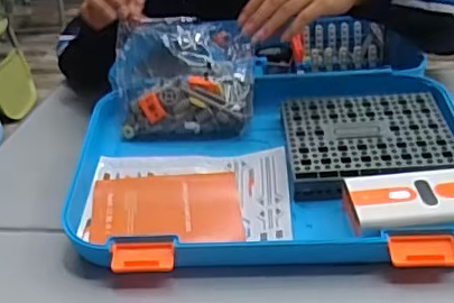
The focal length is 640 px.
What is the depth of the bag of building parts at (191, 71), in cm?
74.4
